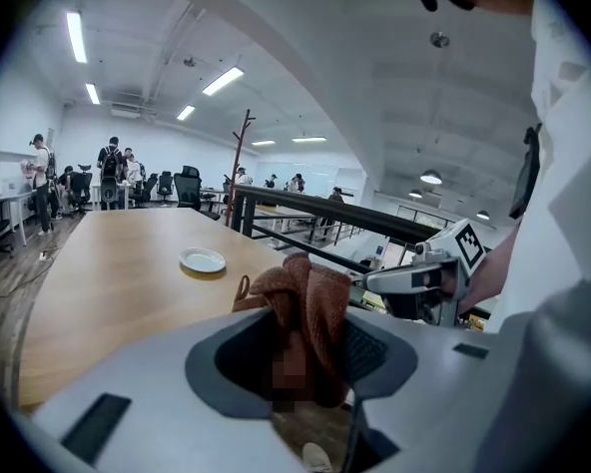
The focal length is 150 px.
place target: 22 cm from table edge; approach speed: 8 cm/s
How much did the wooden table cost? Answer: Can't tell from the photo.
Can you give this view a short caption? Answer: Gripper holding a brown cloth in an office
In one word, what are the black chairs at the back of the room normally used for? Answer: Sitting
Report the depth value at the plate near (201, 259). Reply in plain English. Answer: 470 millimetres, roughly.
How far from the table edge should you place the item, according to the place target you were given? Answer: The place target is 22 cm from the table edge.
